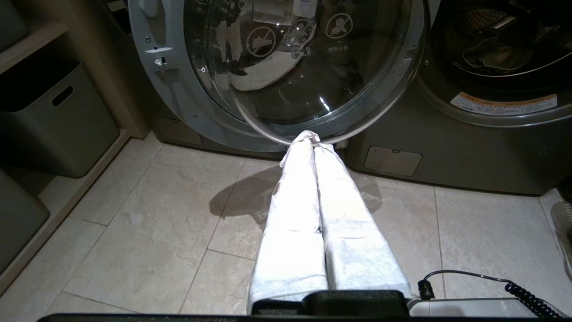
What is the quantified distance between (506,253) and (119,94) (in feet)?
4.45

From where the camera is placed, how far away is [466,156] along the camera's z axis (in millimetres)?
883

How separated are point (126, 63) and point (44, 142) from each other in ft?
1.11

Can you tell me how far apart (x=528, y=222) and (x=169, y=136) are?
1.28 meters

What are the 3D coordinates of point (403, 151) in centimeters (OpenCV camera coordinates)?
(37.9, -3.7, 92.8)

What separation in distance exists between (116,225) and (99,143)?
314 mm

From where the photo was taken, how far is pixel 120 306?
0.81 metres

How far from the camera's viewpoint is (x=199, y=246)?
919 millimetres

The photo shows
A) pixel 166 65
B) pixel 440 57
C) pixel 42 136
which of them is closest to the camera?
pixel 166 65

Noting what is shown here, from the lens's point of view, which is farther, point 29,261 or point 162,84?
point 29,261

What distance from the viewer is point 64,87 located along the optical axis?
88.0 centimetres

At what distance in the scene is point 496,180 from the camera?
3.065 feet

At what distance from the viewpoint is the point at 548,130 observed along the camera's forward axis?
0.76 m

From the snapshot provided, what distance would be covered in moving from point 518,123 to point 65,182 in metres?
1.43

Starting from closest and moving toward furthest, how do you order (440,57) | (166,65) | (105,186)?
(166,65), (440,57), (105,186)

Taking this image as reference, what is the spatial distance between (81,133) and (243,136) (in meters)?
0.69

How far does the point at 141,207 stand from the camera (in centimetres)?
101.7

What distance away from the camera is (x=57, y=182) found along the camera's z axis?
1.03 meters

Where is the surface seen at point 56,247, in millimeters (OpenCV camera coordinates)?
(-731, 273, 932)

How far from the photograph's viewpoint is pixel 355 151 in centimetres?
100.4

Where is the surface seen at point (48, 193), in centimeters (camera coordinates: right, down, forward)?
(-81.3, 10.5, 100.2)

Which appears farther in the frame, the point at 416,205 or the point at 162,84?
the point at 416,205

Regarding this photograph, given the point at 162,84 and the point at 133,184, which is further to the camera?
the point at 133,184
